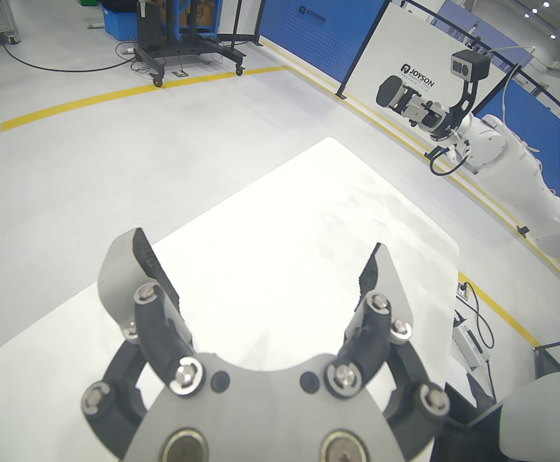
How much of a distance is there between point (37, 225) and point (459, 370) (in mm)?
1796

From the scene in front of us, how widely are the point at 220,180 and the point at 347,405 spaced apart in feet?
4.504

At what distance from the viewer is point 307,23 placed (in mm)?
2489

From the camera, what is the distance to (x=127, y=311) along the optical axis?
0.248 ft

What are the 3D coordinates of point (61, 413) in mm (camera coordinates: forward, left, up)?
(202, 229, -199)

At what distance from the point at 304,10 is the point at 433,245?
333.9 centimetres

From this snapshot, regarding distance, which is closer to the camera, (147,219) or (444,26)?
(147,219)

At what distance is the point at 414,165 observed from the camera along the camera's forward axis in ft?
7.802

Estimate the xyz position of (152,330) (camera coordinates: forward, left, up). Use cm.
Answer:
(6.7, 3.8, -3.2)

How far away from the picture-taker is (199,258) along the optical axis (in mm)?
361

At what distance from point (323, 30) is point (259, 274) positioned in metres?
3.384

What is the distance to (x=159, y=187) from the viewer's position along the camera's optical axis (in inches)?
45.40

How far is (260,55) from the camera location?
276.6 centimetres

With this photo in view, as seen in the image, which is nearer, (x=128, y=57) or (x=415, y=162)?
(x=128, y=57)

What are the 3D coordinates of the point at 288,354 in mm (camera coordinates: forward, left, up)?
(327, -33, -189)

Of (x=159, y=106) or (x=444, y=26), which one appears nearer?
(x=159, y=106)

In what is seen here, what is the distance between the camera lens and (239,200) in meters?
0.464

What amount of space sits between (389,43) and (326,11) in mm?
848

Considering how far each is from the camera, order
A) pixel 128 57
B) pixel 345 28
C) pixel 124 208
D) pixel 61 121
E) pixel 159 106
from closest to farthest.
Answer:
pixel 124 208
pixel 61 121
pixel 159 106
pixel 128 57
pixel 345 28

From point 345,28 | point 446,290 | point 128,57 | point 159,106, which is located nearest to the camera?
point 446,290

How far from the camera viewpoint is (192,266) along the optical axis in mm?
350

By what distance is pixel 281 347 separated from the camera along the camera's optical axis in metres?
0.329

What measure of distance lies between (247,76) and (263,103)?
533mm
